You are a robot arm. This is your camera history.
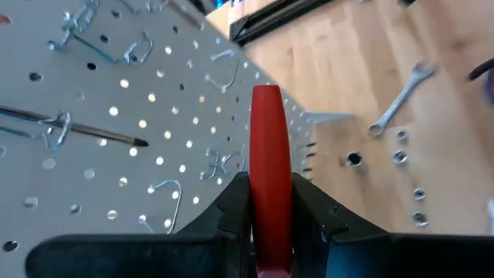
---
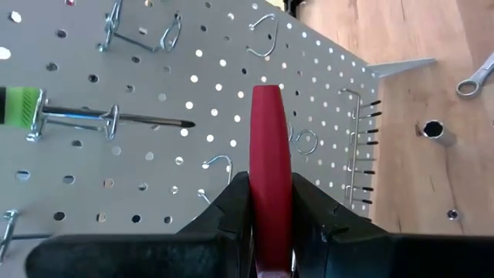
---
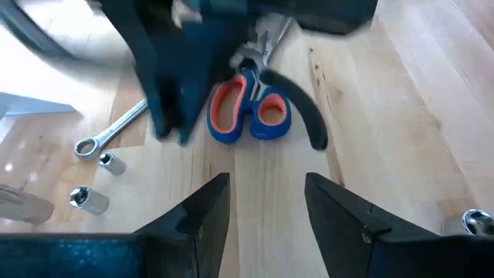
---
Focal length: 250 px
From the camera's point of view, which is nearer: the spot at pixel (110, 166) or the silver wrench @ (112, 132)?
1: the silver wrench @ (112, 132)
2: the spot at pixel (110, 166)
2

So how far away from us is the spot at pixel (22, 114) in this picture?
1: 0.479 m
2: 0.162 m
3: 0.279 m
3

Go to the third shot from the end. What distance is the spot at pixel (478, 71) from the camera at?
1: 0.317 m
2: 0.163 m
1

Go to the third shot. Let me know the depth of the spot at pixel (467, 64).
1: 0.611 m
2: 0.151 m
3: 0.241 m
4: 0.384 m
3

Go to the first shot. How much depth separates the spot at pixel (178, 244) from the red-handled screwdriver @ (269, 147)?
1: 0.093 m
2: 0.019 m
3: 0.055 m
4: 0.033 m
3

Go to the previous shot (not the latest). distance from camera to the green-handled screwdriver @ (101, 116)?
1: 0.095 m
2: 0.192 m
2

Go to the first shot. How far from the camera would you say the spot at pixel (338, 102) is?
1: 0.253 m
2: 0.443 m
2

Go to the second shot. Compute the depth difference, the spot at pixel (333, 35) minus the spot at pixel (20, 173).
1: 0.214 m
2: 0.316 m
2

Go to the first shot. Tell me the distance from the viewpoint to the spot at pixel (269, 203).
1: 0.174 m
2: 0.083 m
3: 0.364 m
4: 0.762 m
2

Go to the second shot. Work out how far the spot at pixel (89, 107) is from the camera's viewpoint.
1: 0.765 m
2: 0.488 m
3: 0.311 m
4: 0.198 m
4

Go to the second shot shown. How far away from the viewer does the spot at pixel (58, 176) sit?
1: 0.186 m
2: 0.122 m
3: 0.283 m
1

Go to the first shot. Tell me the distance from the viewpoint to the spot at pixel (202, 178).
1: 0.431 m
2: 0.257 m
2

